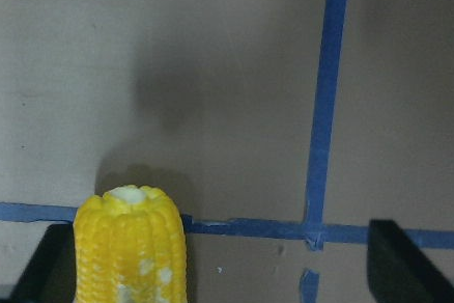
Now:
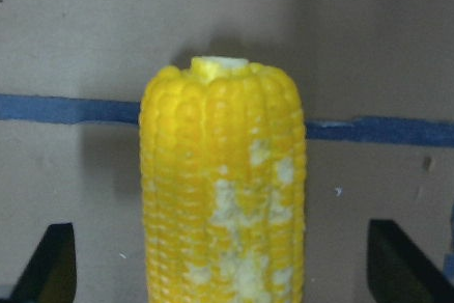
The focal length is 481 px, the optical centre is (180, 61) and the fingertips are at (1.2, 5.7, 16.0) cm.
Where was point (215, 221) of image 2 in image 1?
out of view
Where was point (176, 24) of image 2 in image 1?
[104, 154]
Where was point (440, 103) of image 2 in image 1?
[288, 209]
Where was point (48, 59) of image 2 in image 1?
[11, 177]
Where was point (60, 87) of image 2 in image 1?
[20, 196]
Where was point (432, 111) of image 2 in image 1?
[284, 215]
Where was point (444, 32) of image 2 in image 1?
[290, 162]
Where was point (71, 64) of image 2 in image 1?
[28, 181]
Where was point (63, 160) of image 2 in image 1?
[22, 247]
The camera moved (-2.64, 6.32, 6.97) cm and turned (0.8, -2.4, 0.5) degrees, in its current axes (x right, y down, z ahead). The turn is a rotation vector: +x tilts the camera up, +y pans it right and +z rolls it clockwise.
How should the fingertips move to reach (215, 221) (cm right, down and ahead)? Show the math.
Same point in image 1: out of view, so can't triangulate
Depth by eye ≈ 13.0 cm
Right of the camera = (x - centre x) * depth / focal length = (215 - 180) * 13.0 / 481 = 0.9 cm
Down from the camera = (y - centre y) * depth / focal length = (221 - 61) * 13.0 / 481 = 4.3 cm
Offset = (right, down, depth) - fingertips = (0.9, 4.3, 13.0) - (1.2, 5.7, 16.0) = (-0.3, -1.4, -3.0) cm
Is that point where the fingertips would close? maybe
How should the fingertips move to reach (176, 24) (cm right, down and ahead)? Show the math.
Same point in image 1: (104, 154)
Lens distortion: small
Corrected for the turn = (104, 154) rotated by (-0.8, 2.4, -0.5) degrees = (125, 161)
Disparity in y = 161 - 24 = 137 px
Pixels from centre = 161 - 61 = 100 px
Depth = (focal length * move down - pixels from centre * move ahead) / disparity = (481 * 6.32 - 100 * 6.97) / 137 = (3039.92 - 697) / 137 = 2342.92 / 137 = 17.1 cm
Right of the camera = (x - centre x) * depth / focal length = (176 - 180) * 17.1 / 481 = -0.1 cm
Down from the camera = (y - centre y) * depth / focal length = (24 - 61) * 17.1 / 481 = -1.3 cm
Offset = (right, down, depth) - fingertips = (-0.1, -1.3, 17.1) - (1.2, 5.7, 16.0) = (-1.3, -7.0, 1.1) cm
Is that point where the fingertips would close? no
